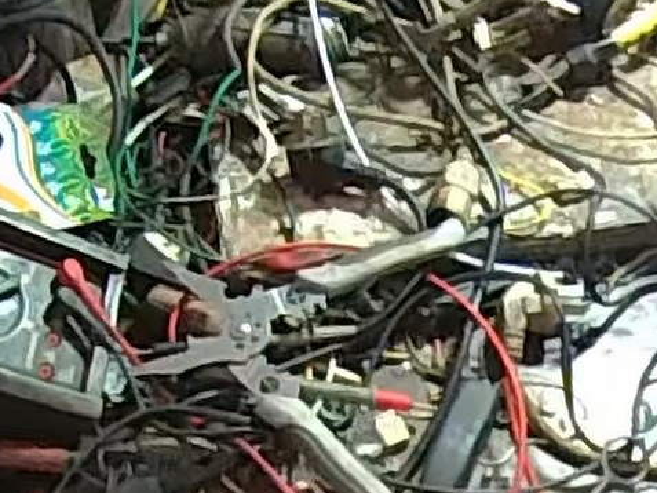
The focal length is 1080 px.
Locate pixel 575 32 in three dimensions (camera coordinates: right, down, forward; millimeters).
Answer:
(163, -142, 726)

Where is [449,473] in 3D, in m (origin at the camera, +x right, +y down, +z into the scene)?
(0.058, 0.109, 0.534)

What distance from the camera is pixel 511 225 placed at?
0.63 metres

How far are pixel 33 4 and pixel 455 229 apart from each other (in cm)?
32.1

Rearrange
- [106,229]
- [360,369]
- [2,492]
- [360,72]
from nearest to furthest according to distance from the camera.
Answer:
[2,492] < [360,369] < [106,229] < [360,72]

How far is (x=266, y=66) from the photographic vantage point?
0.70 metres

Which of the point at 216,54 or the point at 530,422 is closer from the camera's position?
the point at 530,422

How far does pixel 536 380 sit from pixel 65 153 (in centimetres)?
30.4

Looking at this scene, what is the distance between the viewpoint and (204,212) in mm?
691

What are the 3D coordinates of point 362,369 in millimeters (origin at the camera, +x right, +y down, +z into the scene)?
(18, 67, 598)

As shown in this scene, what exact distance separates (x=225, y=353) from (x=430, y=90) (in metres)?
0.24

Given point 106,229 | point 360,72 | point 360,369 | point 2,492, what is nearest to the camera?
point 2,492

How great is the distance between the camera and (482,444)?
0.56 meters

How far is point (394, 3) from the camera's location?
0.72 m

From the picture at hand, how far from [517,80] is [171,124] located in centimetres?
22.6

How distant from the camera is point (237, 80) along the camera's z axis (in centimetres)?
69.4

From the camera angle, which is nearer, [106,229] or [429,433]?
[429,433]

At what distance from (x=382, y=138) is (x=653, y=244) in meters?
0.17

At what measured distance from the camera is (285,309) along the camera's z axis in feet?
1.93

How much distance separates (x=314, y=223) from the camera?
64.1 cm

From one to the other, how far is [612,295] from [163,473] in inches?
11.04

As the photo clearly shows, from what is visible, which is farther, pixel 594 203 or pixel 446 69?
pixel 446 69

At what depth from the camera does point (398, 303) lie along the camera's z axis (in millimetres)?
606
